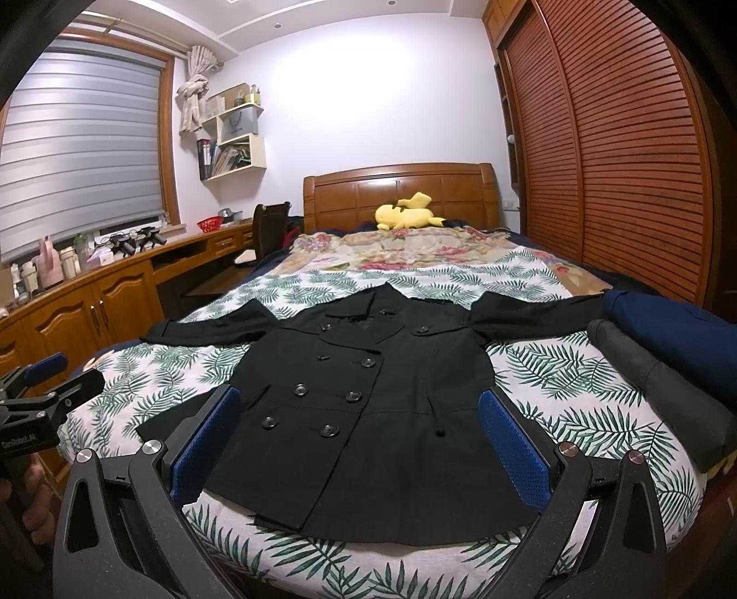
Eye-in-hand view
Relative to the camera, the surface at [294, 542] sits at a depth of 0.6 ft.
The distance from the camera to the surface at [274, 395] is 1.4 ft.
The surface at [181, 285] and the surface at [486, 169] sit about 7.5 ft from each other.
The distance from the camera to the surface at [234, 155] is 6.3 ft.
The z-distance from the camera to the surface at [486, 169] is 6.0 ft.
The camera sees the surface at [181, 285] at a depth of 4.9 ft.
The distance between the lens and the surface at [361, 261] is 4.4 ft.
